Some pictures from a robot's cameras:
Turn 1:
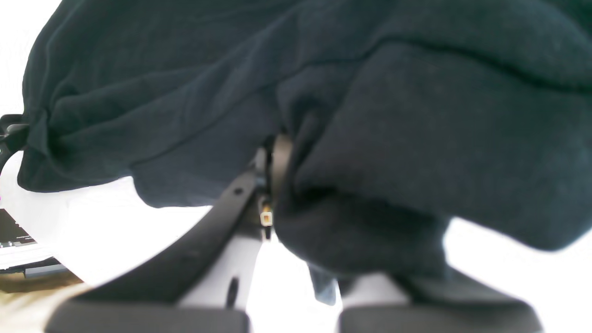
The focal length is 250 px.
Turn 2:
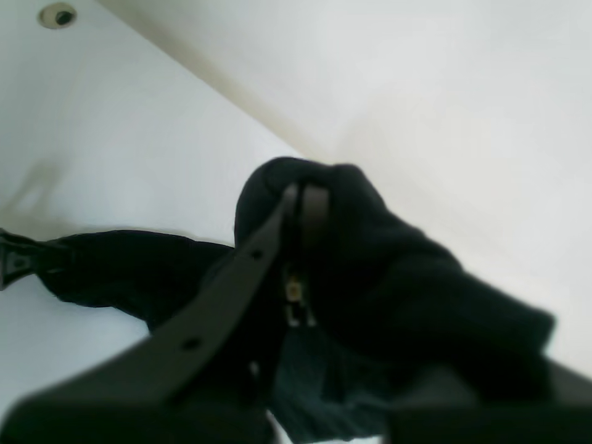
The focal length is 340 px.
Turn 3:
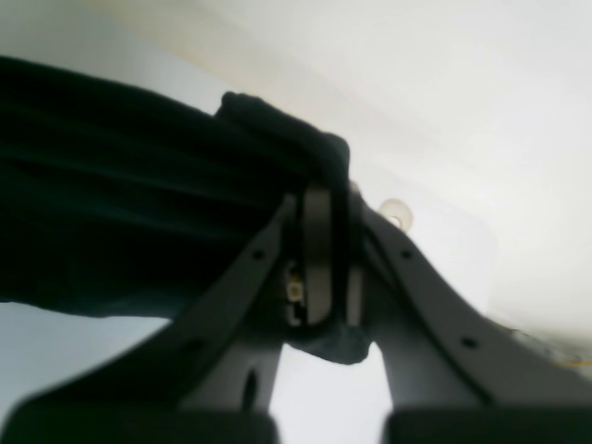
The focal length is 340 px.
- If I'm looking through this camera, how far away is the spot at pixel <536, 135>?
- about 483 mm
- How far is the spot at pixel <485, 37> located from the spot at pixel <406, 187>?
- about 267 mm
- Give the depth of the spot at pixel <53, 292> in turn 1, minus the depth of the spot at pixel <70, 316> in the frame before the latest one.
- 234 mm
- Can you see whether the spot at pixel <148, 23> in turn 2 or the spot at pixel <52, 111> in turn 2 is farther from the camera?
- the spot at pixel <148, 23> in turn 2
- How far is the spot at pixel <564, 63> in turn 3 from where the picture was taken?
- about 386 mm
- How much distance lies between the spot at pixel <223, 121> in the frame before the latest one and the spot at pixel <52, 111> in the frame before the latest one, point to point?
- about 273 mm
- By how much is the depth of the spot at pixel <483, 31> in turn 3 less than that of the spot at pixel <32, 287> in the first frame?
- 306 mm
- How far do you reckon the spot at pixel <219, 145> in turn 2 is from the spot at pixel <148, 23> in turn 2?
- about 310 mm
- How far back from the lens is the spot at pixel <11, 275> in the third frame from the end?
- about 684 mm
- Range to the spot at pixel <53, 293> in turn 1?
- about 723 mm
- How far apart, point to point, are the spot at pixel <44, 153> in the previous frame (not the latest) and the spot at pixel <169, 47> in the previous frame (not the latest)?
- about 306 mm
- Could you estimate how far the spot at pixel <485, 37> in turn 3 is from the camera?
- about 402 mm
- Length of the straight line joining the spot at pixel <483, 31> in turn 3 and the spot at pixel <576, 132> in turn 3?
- about 216 mm
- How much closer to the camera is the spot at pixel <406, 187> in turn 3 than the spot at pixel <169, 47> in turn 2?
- 95 mm
